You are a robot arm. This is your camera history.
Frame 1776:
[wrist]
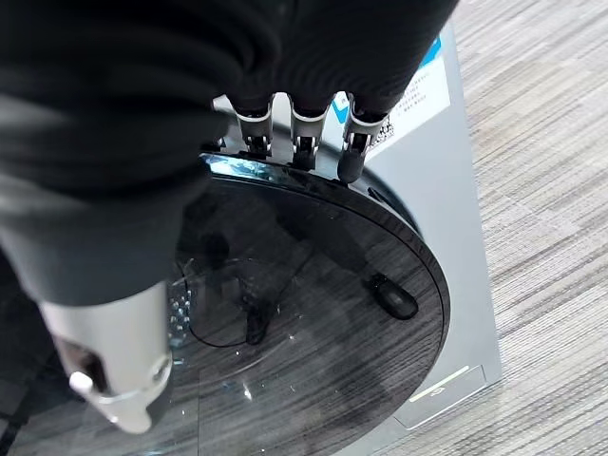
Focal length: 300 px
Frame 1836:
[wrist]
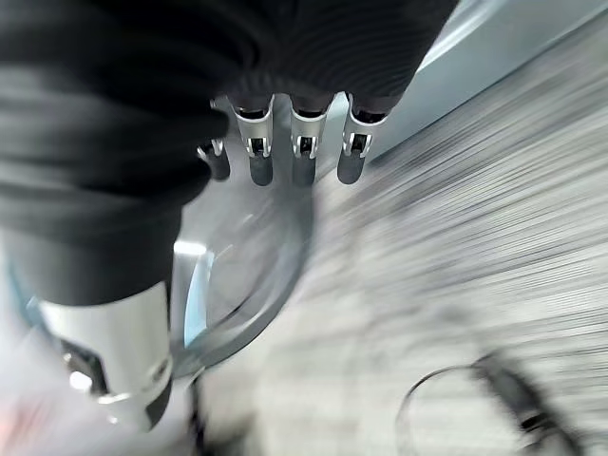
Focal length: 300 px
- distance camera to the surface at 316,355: 0.903 metres
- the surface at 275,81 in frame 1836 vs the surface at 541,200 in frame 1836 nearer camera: the surface at 275,81 in frame 1836
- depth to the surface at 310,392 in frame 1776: 0.292 metres
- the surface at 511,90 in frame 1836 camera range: 0.516 metres
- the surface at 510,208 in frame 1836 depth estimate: 0.529 metres
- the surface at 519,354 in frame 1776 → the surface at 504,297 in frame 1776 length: 0.108 metres
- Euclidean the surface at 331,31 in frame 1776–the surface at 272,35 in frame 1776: 0.013 metres
